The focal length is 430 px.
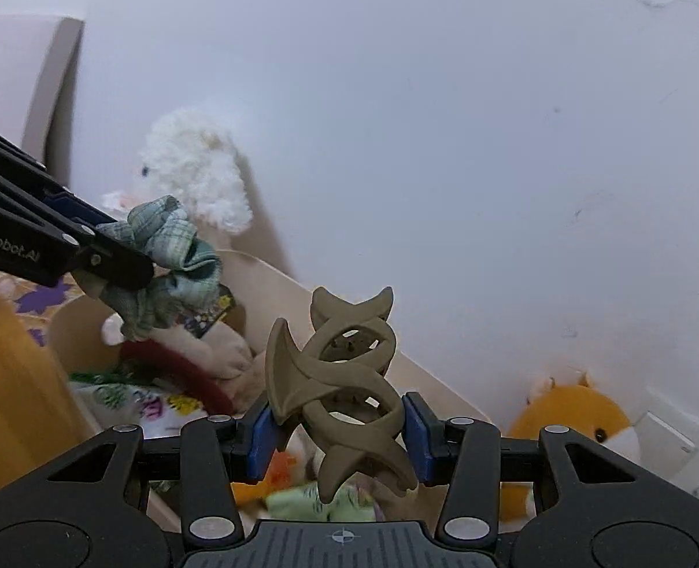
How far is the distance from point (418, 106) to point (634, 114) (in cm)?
16.9

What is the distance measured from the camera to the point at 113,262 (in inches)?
6.51

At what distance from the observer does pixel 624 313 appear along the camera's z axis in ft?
0.970

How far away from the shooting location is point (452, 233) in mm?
344

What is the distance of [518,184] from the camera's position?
30.5cm

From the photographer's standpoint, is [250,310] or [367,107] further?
[250,310]

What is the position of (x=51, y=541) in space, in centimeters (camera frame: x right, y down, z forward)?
(-4.4, 3.7, 4.3)

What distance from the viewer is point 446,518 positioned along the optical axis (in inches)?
2.32

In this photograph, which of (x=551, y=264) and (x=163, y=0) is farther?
(x=163, y=0)

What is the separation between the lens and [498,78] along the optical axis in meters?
0.282

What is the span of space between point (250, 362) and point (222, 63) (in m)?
0.294

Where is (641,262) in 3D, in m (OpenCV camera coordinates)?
(0.225, -0.019, 0.277)

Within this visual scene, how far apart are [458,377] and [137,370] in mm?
278

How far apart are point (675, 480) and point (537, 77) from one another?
38.8 cm

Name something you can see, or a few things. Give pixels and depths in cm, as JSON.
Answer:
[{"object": "wall socket", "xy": [692, 458], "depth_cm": 28.6}, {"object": "scrunchie", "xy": [172, 255], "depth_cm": 18.2}]

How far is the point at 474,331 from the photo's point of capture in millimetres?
365

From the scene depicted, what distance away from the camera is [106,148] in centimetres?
50.3

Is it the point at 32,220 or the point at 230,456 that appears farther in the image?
the point at 32,220
